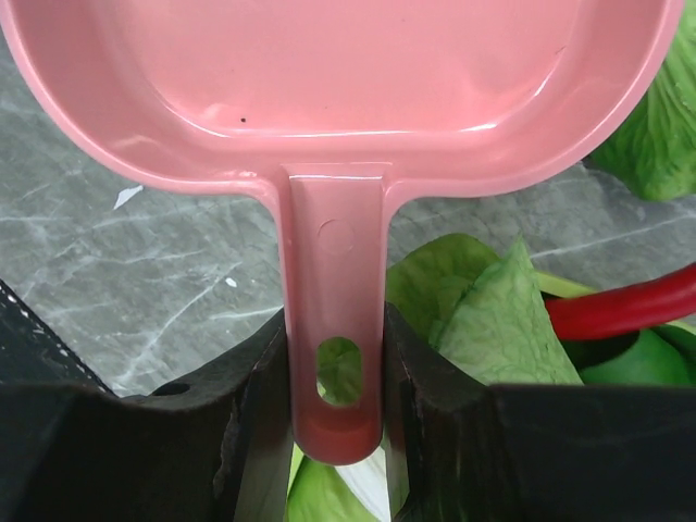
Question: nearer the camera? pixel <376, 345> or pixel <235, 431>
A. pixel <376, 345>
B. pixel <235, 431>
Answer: B.

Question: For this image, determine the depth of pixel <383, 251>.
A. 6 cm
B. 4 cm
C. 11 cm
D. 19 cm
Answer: C.

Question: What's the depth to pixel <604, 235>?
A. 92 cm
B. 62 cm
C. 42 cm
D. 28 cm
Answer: D.

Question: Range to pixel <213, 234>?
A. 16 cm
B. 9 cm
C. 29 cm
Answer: C.

